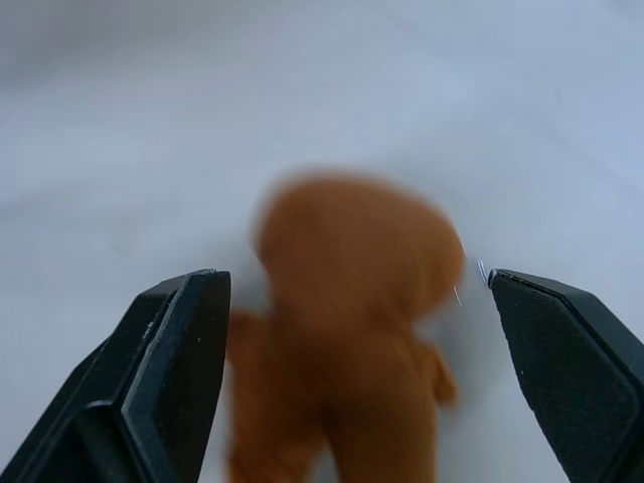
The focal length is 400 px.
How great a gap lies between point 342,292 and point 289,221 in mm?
26

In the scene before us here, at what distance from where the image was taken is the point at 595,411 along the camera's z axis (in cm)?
6.5

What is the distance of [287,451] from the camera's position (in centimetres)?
10.2

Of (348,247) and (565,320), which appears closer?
(565,320)

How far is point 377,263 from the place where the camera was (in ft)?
0.368

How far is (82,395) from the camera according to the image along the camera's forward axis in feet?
0.188

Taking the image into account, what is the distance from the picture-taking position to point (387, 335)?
10.8 cm

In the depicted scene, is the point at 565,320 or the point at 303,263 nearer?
the point at 565,320

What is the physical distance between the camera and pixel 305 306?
4.16 inches

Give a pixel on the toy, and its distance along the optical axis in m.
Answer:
(351, 262), 0.111 m

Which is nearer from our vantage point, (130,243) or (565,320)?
(565,320)

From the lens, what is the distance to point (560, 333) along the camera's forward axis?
2.93 inches

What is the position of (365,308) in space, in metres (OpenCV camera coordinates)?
(0.013, 0.018, 0.107)

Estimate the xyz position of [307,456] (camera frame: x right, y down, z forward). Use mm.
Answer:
(-2, 57, 105)

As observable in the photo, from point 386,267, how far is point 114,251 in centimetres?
9.9

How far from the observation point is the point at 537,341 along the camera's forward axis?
8.3 centimetres

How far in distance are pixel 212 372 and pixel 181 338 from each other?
0.019m
